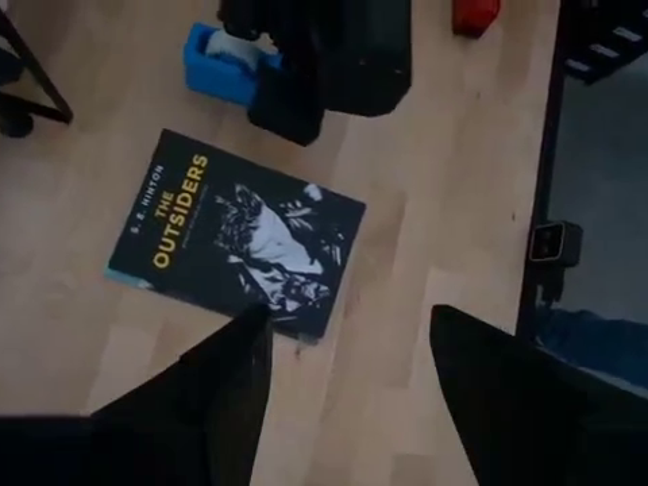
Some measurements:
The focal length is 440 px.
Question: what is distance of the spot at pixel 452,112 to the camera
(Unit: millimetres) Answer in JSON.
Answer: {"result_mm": 528}

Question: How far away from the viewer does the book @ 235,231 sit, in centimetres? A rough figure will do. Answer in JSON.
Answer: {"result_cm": 42}

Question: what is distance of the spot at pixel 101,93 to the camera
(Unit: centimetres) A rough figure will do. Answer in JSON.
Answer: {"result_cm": 43}

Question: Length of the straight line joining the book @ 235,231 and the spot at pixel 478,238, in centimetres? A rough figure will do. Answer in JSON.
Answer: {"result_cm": 28}

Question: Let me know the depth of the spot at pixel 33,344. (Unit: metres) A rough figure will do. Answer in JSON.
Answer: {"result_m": 0.38}

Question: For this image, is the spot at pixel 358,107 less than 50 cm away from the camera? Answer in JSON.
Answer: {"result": true}

